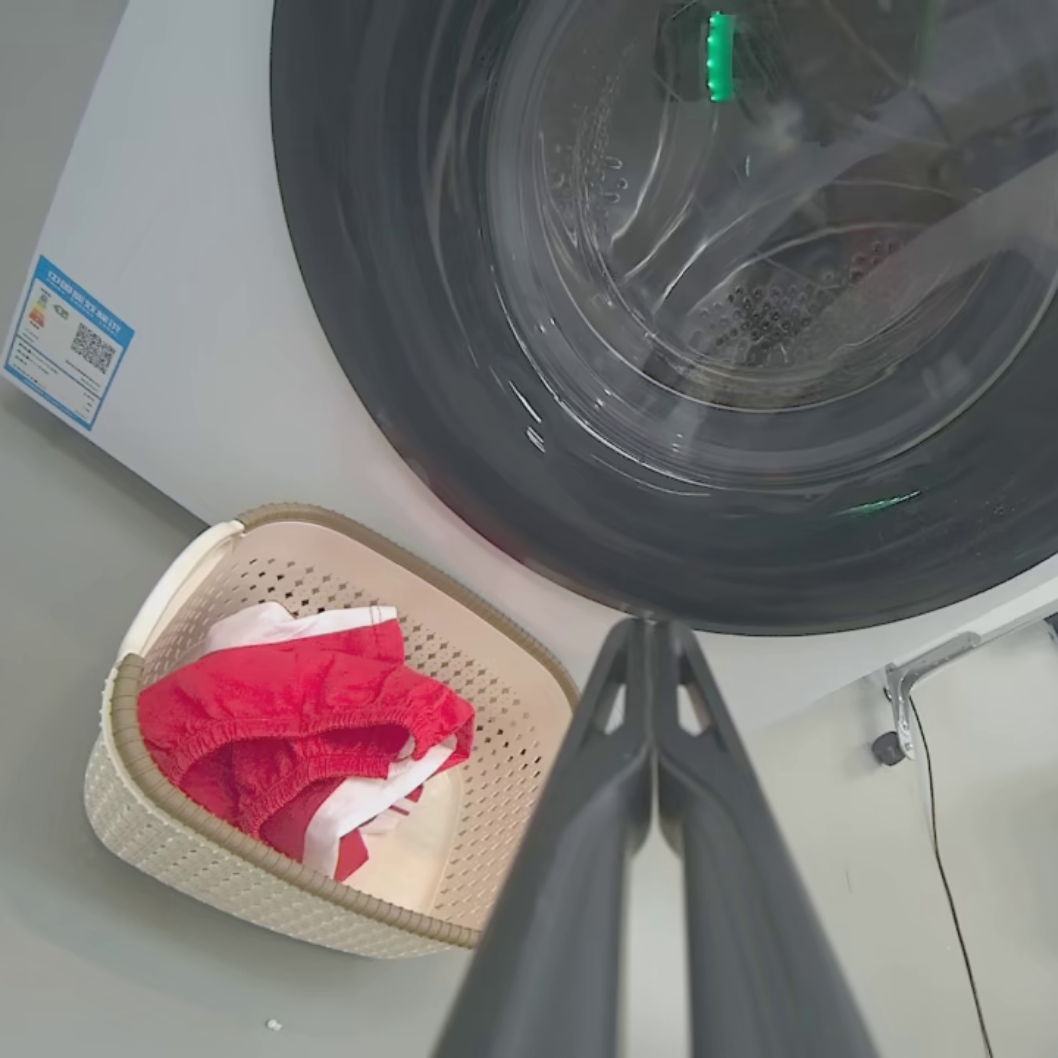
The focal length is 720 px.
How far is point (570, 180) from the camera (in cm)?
39.3
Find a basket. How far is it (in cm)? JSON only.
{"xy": [294, 556], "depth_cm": 46.1}
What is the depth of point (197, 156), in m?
0.366
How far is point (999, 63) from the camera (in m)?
0.316
